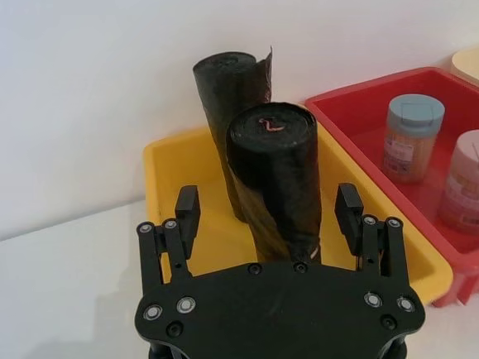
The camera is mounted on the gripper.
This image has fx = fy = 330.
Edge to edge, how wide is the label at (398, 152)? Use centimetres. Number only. 2.9
